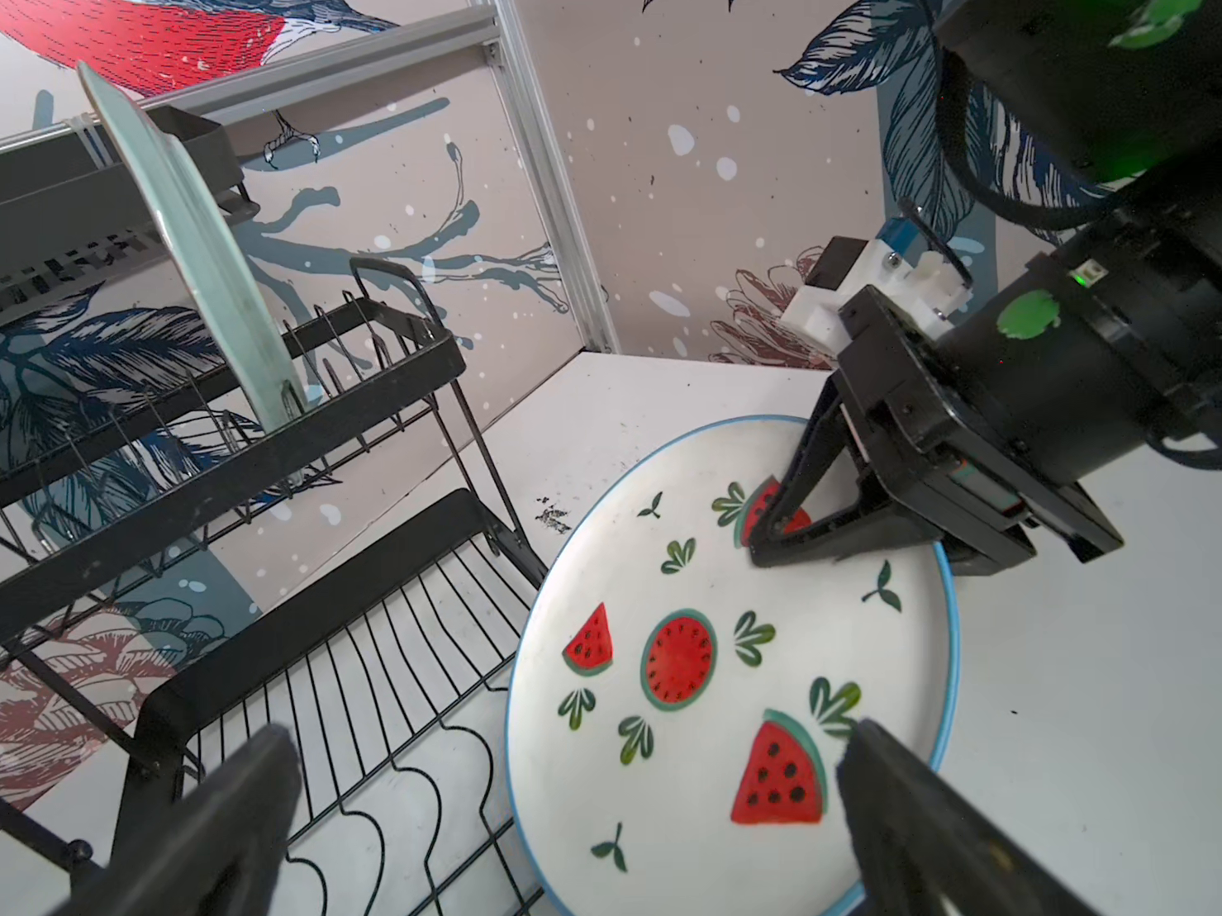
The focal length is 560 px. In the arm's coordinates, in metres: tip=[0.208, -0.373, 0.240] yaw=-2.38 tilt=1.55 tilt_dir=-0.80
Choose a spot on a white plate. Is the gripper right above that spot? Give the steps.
White plate: pixel (641, 747)
Where the gripper would land: below the picture
Error right in the picture: about -0.008 m
Error up in the picture: about 0.087 m
Picture right, in the arm's axes = (cos(yaw), sin(yaw)) = (cos(-2.38), sin(-2.38)) = (-0.724, -0.690)
Picture up, in the arm's axes = (-sin(yaw), cos(yaw)) = (0.690, -0.724)
Move = error right * picture right + error up * picture up = -0.008 * (-0.724, -0.690) + 0.087 * (0.690, -0.724) = (0.066, -0.057) m
Goal = tip + move = (0.208, -0.373) + (0.066, -0.057) = (0.274, -0.430) m
Length of the move = sqrt(0.066^2 + (-0.057)^2) = 0.087 m
Lined up (within 0.02 m)? 0.087 >= 0.02, so no
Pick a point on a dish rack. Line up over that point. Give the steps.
Dish rack: pixel (377, 664)
Where the gripper would land: below the picture
Error right in the picture: about -0.221 m
Error up in the picture: about 0.247 m
Picture right, in the arm's axes = (cos(yaw), sin(yaw)) = (cos(-2.38), sin(-2.38)) = (-0.724, -0.690)
Picture up, in the arm's axes = (-sin(yaw), cos(yaw)) = (0.690, -0.724)
Move = error right * picture right + error up * picture up = -0.221 * (-0.724, -0.690) + 0.247 * (0.690, -0.724) = (0.330, -0.026) m
Goal = tip + move = (0.208, -0.373) + (0.330, -0.026) = (0.538, -0.399) m
Length of the move = sqrt(0.330^2 + (-0.026)^2) = 0.331 m
Already lined up (within 0.02 m)? 0.331 >= 0.02, so no
